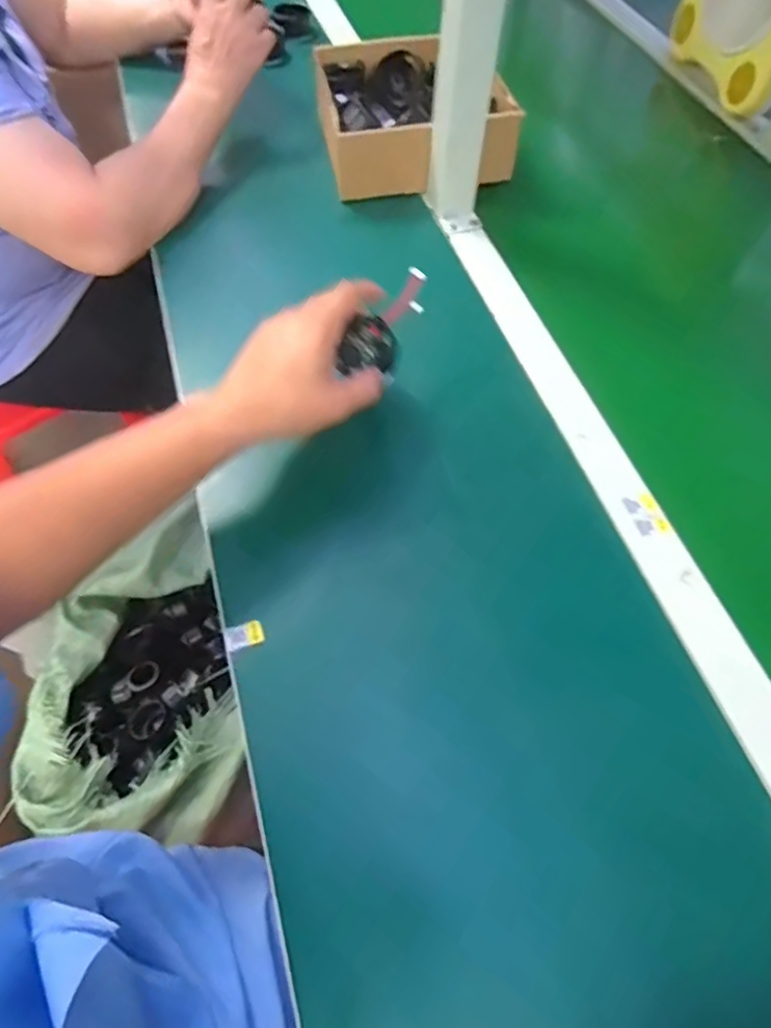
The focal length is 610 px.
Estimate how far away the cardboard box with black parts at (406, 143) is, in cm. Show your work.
Edge pixels: (318, 113), (524, 114)
Physical size ≈ 23.4 cm
Size in the image = sqrt((524 - 318)^2 + (114 - 113)^2) = 206 px
Depth = focal length * physical size / size in the image = 610 * 23.4 / 206 = 69.3 cm
